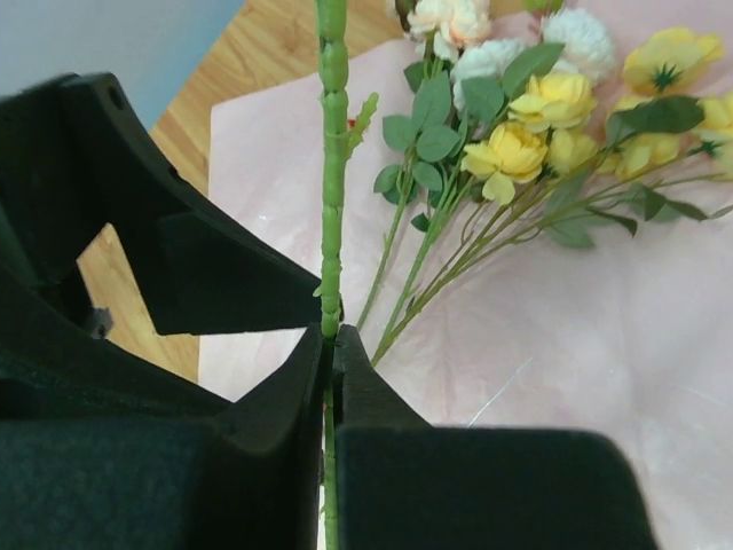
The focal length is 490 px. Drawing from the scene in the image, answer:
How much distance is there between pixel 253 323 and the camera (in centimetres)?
19.4

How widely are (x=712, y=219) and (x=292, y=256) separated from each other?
35.9 centimetres

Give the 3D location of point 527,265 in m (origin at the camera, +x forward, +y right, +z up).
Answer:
(0.410, 0.132, 0.008)

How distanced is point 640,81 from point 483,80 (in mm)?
117

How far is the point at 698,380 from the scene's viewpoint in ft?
1.145

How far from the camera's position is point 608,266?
38.5 centimetres

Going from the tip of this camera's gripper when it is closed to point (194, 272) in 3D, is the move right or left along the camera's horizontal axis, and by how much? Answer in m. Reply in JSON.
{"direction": "left", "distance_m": 0.054}

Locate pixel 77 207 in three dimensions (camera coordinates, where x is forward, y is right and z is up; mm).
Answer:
(154, -92, 21)

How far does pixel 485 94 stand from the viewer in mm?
401

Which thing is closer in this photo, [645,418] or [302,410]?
[302,410]

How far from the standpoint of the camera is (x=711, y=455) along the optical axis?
338mm

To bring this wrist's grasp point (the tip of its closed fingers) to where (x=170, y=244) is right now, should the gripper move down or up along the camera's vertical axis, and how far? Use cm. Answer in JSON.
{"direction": "up", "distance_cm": 2.9}

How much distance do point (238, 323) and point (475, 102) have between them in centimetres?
30.2

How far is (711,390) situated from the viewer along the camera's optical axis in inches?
13.58

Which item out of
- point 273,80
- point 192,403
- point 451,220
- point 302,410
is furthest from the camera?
point 273,80

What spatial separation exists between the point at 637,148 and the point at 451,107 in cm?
14.8

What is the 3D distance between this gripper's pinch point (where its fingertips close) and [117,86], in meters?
0.109

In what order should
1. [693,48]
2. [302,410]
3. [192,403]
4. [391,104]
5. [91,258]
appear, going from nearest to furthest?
[302,410]
[192,403]
[693,48]
[391,104]
[91,258]

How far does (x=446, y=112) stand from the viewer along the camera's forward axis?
0.423 metres

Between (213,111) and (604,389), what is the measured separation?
509 mm

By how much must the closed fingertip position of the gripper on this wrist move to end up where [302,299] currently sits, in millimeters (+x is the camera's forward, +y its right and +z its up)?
(40, -15, 9)

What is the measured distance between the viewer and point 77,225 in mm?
153

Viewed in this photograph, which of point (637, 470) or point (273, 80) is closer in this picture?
point (637, 470)

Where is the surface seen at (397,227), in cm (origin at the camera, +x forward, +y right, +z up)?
(45.3, 2.8, 4.4)

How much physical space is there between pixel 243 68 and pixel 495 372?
45.0 cm

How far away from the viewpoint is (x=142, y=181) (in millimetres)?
163

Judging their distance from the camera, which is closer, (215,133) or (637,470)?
(637,470)
